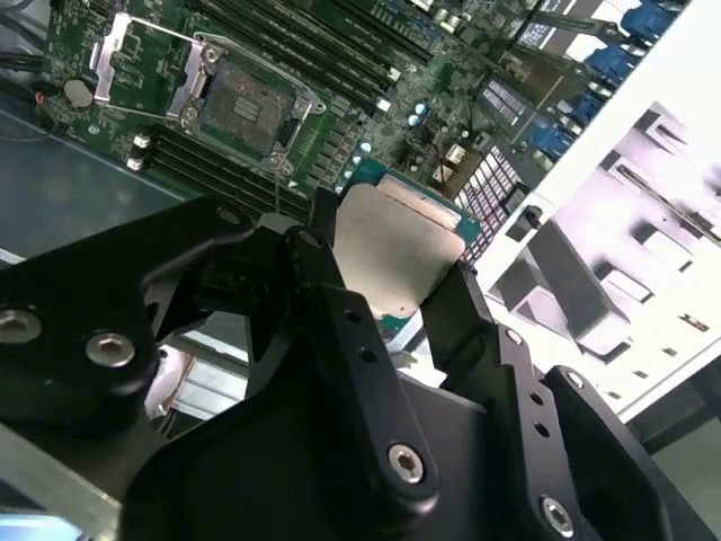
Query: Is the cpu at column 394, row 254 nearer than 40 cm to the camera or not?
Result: yes
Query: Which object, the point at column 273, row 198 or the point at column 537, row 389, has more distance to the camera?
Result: I'd go with the point at column 273, row 198.
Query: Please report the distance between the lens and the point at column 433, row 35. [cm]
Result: 30.8 cm from the camera.
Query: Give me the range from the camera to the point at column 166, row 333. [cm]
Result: It's roughly 9.6 cm from the lens.
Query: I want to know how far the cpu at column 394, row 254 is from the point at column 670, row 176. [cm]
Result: The distance is about 33.9 cm.
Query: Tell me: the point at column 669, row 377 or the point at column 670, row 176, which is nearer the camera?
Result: It's the point at column 670, row 176.
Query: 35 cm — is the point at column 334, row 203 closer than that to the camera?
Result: yes
